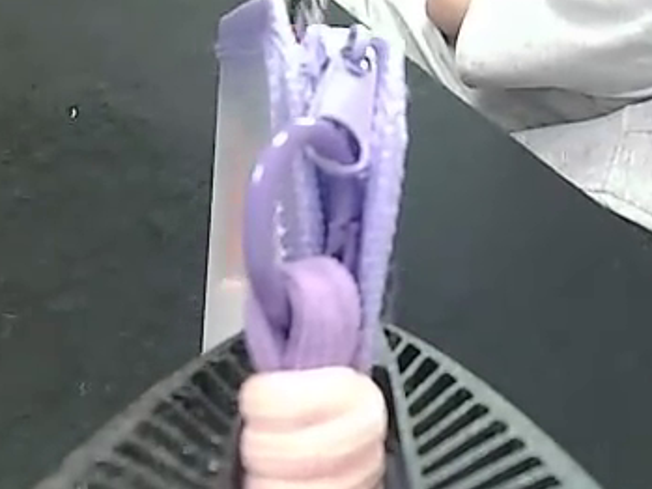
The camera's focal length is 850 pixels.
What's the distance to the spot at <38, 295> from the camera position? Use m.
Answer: 0.442 m from the camera.
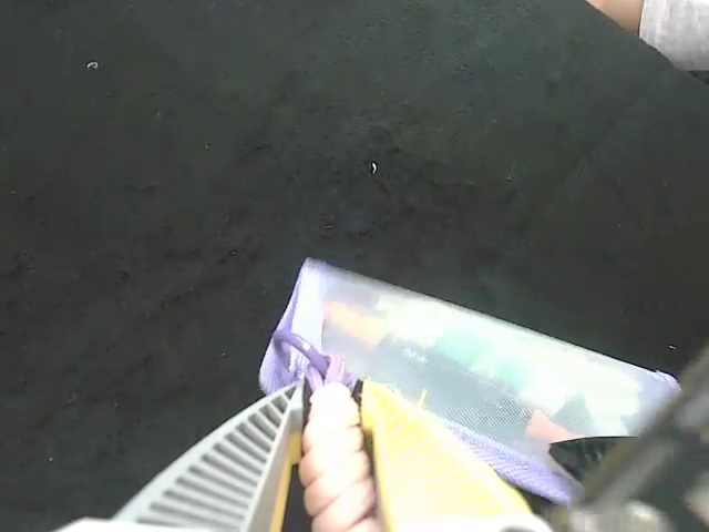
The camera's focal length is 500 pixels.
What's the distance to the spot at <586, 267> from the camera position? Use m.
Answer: 0.310 m from the camera.
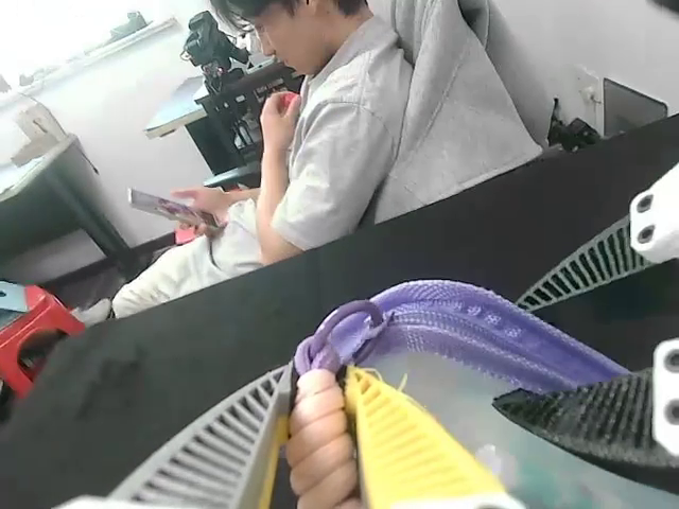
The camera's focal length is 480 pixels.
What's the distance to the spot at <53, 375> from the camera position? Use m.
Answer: 0.628 m from the camera.
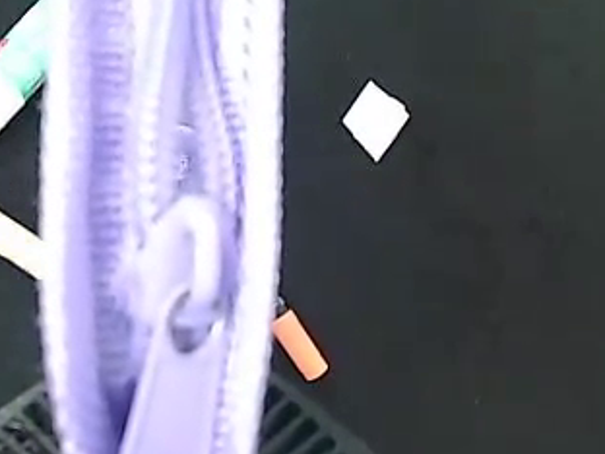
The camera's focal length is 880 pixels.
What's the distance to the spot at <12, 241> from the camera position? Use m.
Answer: 0.290 m from the camera.
